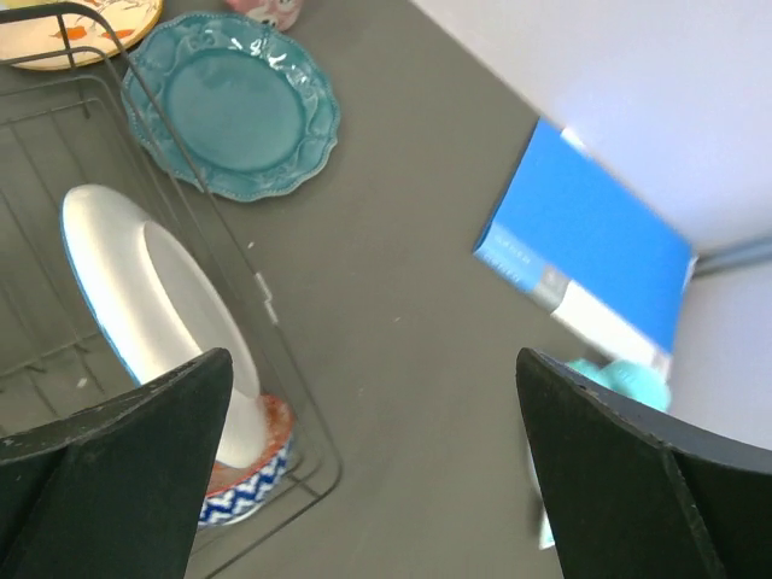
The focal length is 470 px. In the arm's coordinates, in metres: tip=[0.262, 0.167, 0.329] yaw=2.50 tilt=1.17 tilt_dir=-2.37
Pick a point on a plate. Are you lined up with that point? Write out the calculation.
Plate: at (245, 97)
Where the gripper would land if lowered vertically: (269, 397)
Error right in the image ≈ -0.038 m
Error up in the image ≈ 0.308 m
Image right, in the arm's axes = (cos(yaw), sin(yaw)) = (cos(2.50), sin(2.50)) = (-0.801, 0.598)
Image up, in the arm's axes = (-sin(yaw), cos(yaw)) = (-0.598, -0.801)
Move = error right * image right + error up * image up = -0.038 * (-0.801, 0.598) + 0.308 * (-0.598, -0.801) = (-0.154, -0.269) m
Target = tip + move = (0.262, 0.167) + (-0.154, -0.269) = (0.108, -0.102) m
Length of the move = sqrt((-0.154)^2 + (-0.269)^2) = 0.310 m
Lined up (within 0.02 m)? 0.310 >= 0.02, so no
